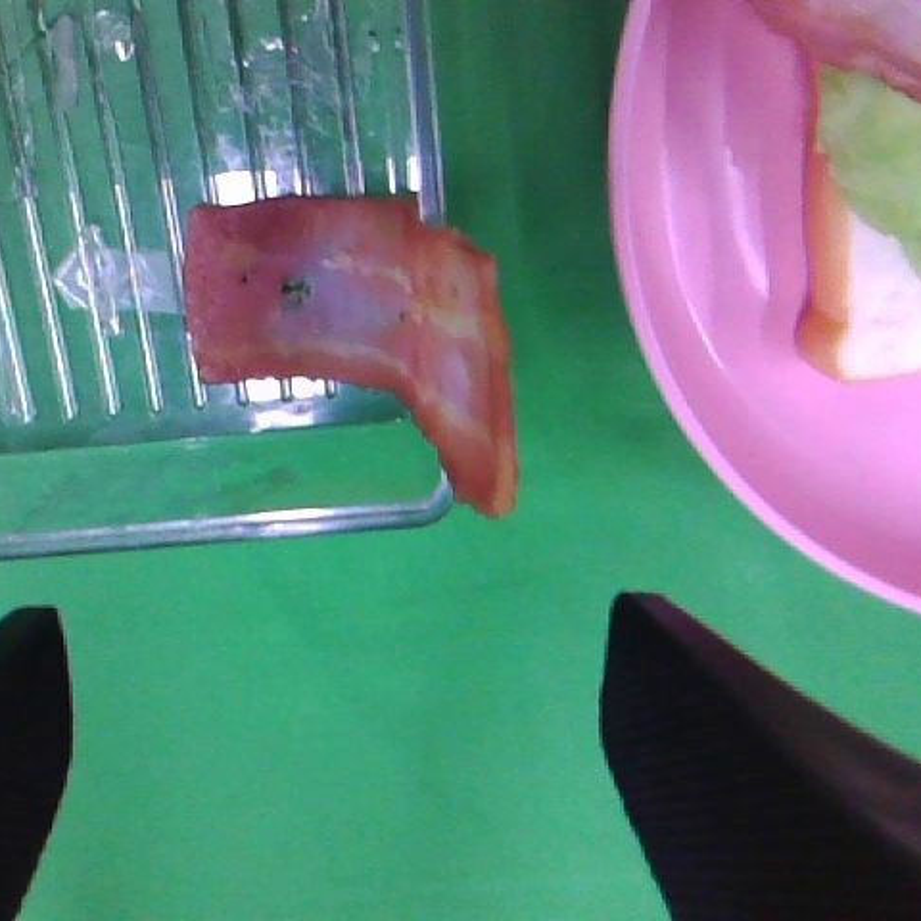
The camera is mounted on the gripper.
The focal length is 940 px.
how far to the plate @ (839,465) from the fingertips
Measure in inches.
6.0 in
